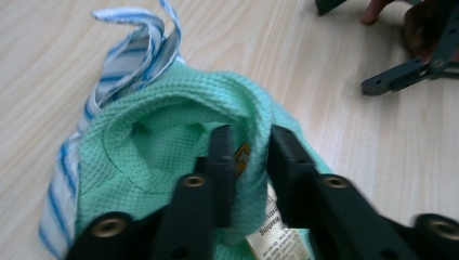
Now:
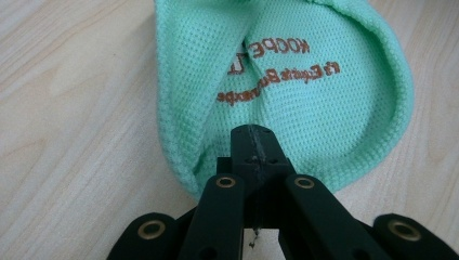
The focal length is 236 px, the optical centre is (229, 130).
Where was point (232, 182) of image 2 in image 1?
on the gripper
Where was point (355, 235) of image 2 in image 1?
on the gripper
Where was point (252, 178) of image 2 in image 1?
moved
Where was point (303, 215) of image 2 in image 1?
on the gripper
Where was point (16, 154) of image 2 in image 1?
out of view
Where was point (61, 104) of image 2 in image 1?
out of view
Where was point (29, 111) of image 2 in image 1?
out of view
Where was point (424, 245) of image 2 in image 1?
on the gripper
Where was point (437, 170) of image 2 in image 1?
out of view
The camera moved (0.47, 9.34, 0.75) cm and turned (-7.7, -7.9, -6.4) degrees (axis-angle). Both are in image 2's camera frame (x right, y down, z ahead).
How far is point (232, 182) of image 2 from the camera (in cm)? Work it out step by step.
Match in image 1: it moves with the camera, so can't triangulate
Estimated depth ≈ 7.0 cm
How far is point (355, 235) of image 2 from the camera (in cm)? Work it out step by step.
Match in image 1: it moves with the camera, so can't triangulate
Estimated depth ≈ 5.0 cm
